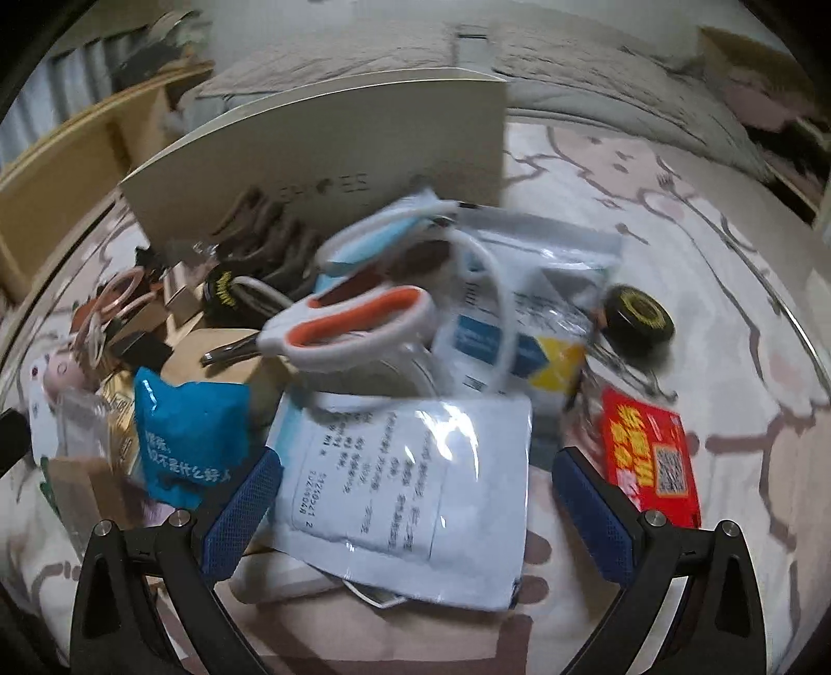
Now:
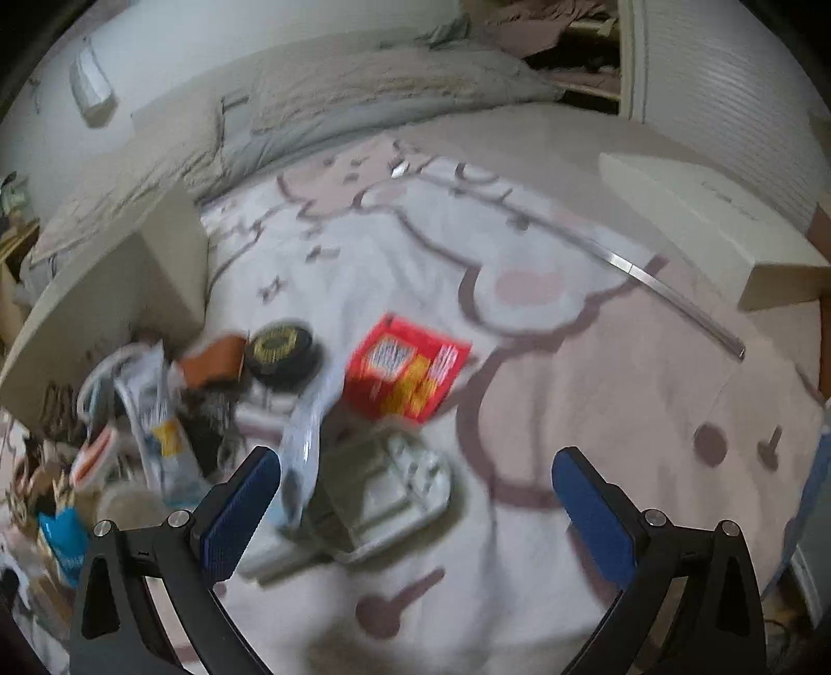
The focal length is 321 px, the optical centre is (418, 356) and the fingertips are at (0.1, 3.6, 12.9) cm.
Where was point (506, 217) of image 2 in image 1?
[766, 295]
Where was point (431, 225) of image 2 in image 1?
[716, 266]
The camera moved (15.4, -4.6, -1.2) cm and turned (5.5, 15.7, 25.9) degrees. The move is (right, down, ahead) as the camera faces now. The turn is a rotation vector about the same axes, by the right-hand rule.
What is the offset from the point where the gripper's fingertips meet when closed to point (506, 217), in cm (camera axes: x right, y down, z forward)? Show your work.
Match in image 1: (766, 295)
Lens distortion: too large to triangulate
Estimated depth ≈ 27.7 cm
Right of the camera ≈ 8.4 cm
Down from the camera ≈ -13.2 cm
Offset = (right, down, depth) - fingertips = (8.4, -13.2, 27.7) - (0.1, 3.6, 12.9) = (8.3, -16.8, 14.8) cm
Is that point where the fingertips would close? no
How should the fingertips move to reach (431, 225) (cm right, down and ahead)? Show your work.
Match in image 1: (716, 266)
Lens distortion: too large to triangulate
Estimated depth ≈ 28.8 cm
Right of the camera ≈ 1.3 cm
Down from the camera ≈ -12.5 cm
Offset = (right, down, depth) - fingertips = (1.3, -12.5, 28.8) - (0.1, 3.6, 12.9) = (1.2, -16.1, 15.9) cm
Is that point where the fingertips would close? no
